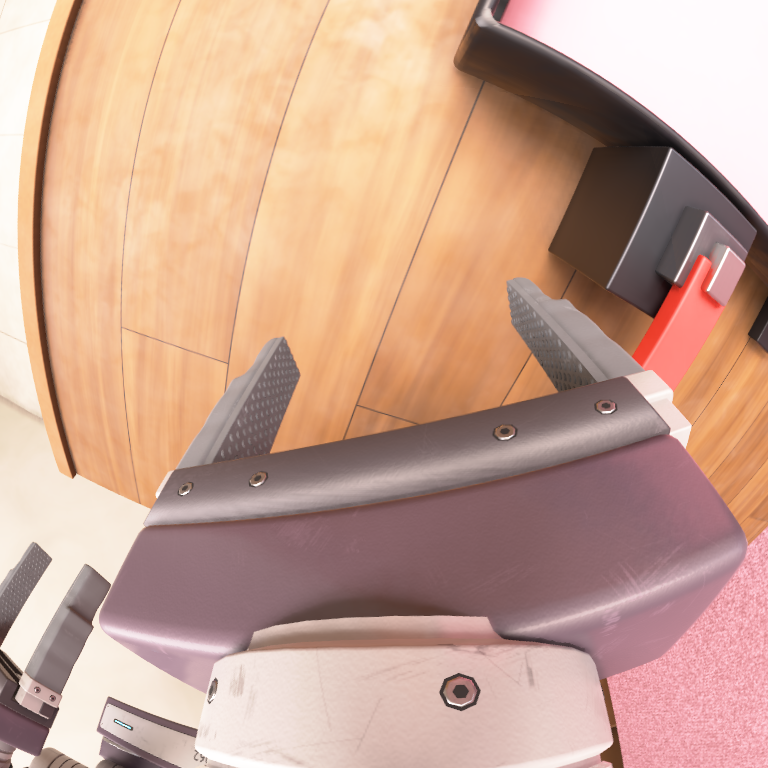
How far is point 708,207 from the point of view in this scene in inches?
5.56

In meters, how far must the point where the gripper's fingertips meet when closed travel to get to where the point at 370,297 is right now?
0.108

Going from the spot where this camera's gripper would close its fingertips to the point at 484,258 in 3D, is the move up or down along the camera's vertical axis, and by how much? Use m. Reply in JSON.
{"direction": "up", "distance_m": 0.065}

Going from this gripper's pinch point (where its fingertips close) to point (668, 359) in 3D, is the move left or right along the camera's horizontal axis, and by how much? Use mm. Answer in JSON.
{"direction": "right", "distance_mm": 145}

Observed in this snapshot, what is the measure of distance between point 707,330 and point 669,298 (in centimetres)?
3.1

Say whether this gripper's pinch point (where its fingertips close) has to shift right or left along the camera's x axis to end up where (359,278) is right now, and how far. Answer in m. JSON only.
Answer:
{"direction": "left", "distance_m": 0.025}

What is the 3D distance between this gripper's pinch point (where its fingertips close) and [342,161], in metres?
0.138

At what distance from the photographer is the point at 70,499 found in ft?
3.885

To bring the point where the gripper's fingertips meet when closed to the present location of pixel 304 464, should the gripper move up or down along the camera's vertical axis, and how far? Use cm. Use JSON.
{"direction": "down", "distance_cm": 4.3}

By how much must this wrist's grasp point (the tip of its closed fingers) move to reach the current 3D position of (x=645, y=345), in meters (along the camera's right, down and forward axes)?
(0.132, 0.006, -0.013)

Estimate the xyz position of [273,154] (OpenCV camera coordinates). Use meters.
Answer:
(-0.078, -0.161, 0.228)

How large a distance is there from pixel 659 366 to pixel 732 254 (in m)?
0.073

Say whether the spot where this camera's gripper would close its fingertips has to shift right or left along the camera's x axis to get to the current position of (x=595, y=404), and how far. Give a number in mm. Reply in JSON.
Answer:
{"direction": "right", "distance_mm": 34}

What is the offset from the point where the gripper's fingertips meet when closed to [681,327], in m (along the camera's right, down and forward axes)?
(0.147, -0.003, -0.029)

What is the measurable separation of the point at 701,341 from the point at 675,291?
0.111 ft

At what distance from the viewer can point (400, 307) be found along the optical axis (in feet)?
0.939

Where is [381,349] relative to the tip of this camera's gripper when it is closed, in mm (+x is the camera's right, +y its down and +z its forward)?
(-9, -1, 122)

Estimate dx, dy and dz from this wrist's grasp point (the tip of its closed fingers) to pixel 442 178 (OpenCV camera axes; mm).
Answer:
(33, -114, 50)

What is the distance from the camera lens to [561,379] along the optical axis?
119 mm

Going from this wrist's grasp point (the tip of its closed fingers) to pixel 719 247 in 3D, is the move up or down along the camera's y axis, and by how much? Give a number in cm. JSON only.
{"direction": "up", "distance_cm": 4.2}
